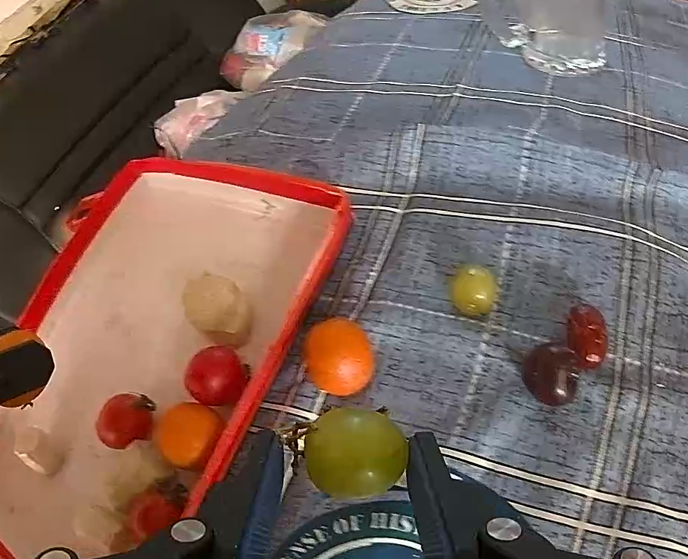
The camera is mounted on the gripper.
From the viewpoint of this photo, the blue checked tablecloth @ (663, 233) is 22 centimetres away.
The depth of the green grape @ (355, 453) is 11 centimetres.
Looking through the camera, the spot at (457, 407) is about 20 centimetres away.
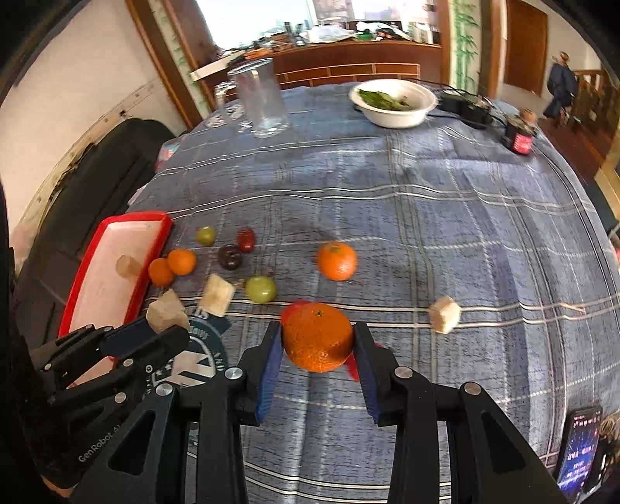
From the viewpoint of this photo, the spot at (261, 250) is 26 centimetres away.
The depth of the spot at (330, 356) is 10 centimetres.
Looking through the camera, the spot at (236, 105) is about 53 centimetres away.
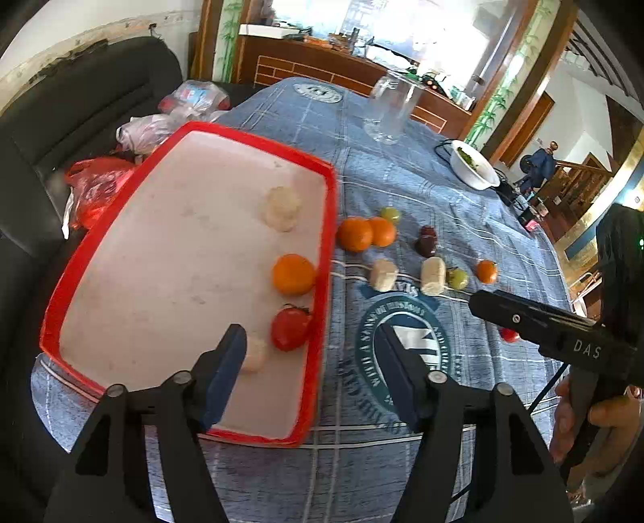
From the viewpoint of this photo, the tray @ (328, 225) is 24 centimetres away.
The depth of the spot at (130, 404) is 6 centimetres.
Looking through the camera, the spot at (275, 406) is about 15 centimetres away.
